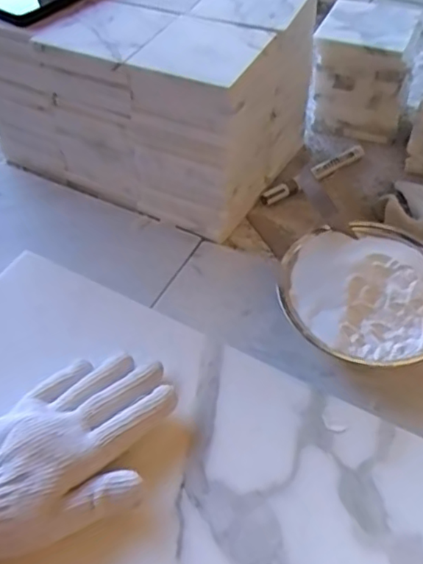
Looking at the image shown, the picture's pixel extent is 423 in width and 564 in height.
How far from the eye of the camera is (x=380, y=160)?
26.40 inches

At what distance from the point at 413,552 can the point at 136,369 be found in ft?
0.764

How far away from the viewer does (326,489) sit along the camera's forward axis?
41.9 centimetres

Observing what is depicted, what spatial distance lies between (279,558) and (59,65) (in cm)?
44.5

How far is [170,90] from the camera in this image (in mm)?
488

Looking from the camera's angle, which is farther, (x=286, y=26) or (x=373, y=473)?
(x=286, y=26)

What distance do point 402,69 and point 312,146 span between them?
13.4 cm

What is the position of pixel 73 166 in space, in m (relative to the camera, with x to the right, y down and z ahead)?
(-0.156, -0.130, 0.651)

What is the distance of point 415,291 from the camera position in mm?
480

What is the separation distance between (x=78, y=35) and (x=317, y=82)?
0.291 metres

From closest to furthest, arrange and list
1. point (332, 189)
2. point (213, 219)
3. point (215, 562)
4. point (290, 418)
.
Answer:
point (215, 562), point (290, 418), point (213, 219), point (332, 189)

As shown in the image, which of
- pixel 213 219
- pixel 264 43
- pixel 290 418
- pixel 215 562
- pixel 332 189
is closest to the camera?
pixel 215 562

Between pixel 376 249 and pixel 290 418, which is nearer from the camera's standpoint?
pixel 290 418

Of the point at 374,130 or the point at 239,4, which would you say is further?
the point at 374,130

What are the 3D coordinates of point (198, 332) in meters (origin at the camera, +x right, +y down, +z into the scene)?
(-0.011, 0.043, 0.511)

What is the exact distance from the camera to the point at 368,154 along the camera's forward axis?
0.674m

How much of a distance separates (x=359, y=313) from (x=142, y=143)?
260 millimetres

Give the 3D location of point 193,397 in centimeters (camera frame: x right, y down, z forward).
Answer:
(-1.4, 9.1, 46.8)

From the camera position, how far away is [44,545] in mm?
390

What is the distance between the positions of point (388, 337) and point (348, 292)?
0.156 ft

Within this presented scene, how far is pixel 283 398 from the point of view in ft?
1.524

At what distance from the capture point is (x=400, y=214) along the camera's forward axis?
569 mm

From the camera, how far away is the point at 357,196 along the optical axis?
0.640 metres
